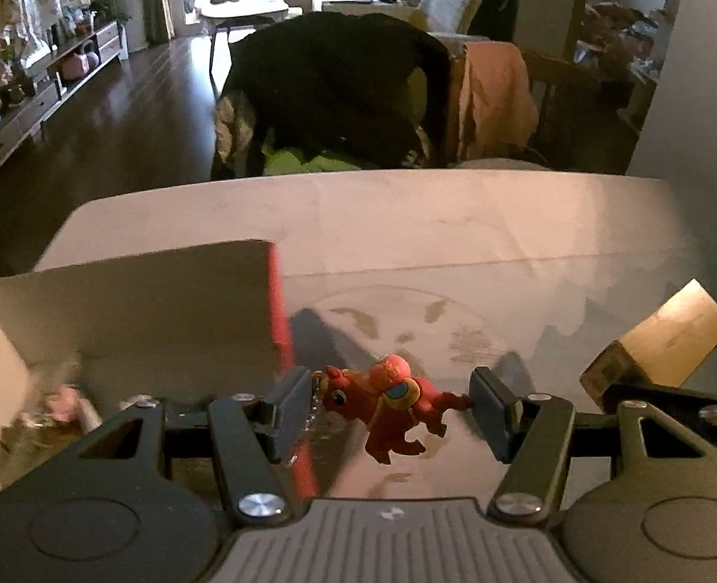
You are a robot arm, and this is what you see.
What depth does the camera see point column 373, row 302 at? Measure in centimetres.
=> About 41.0 cm.
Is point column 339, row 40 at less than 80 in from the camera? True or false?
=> True.
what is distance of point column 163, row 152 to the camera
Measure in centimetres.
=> About 216.2 cm.
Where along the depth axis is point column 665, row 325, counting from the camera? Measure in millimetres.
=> About 136 mm.
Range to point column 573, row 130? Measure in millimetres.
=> About 2384 mm.
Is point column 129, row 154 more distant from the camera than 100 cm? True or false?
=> True.
